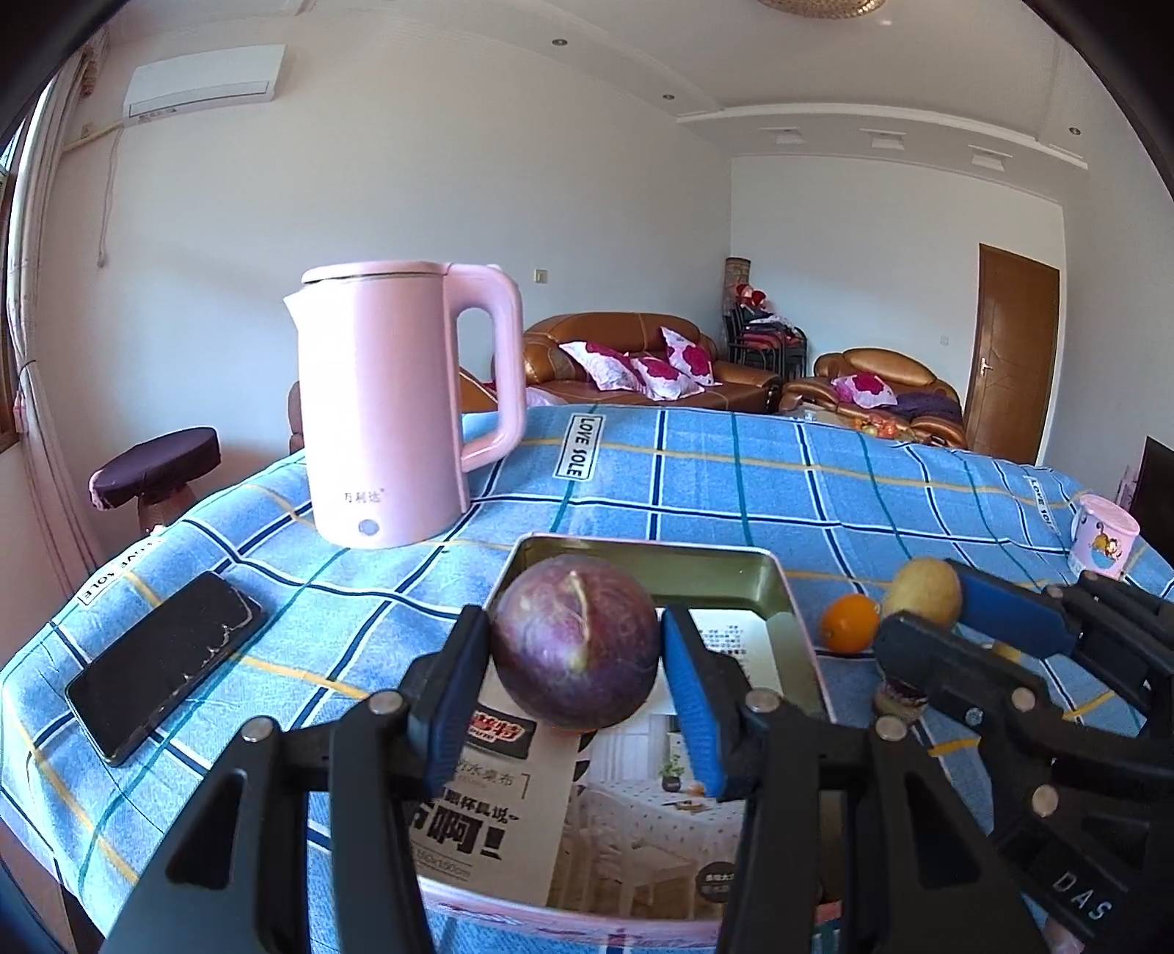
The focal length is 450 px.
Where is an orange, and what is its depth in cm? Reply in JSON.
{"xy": [850, 624], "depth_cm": 21.3}
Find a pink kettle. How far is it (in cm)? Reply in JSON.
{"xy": [389, 459], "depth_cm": 30.9}
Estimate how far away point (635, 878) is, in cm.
11.9
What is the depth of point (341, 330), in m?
0.268
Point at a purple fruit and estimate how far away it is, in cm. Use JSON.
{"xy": [577, 630], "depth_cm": 10.0}
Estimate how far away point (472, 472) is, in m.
0.434
